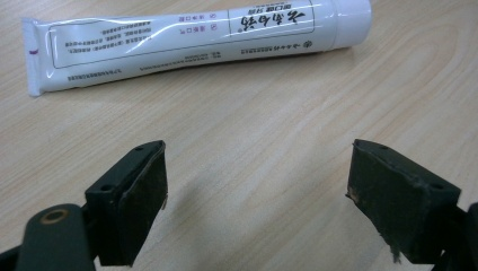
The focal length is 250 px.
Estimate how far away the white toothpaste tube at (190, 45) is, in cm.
14.7
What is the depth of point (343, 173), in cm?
11.7
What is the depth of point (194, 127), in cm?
13.2
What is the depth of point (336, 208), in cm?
11.0
